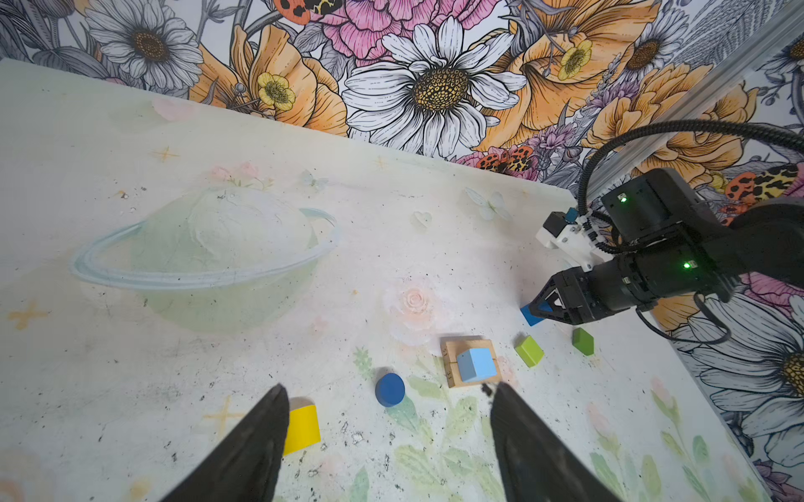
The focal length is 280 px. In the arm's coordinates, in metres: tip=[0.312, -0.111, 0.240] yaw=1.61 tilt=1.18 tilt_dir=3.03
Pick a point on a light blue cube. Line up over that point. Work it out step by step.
Light blue cube: at (475, 363)
Where the gripper would land: (301, 460)
Gap right in the picture ≈ 0.175 m
Gap up in the picture ≈ 0.085 m
Picture right, in the arm's axes = (cos(yaw), sin(yaw)) = (cos(1.61), sin(1.61)) = (-0.039, 0.999)
Picture up, in the arm's axes = (-sin(yaw), cos(yaw)) = (-0.999, -0.039)
Move = gap right × picture right + gap up × picture up = 0.175 × (-0.039, 0.999) + 0.085 × (-0.999, -0.039) = (-0.092, 0.172) m
Target = tip + move = (0.312, -0.111) + (-0.092, 0.172) = (0.220, 0.061) m
Length of the move = √((-0.092)² + 0.172²) = 0.195 m
Lined up to begin with (within 0.02 m)? 0.195 ≥ 0.02, so no
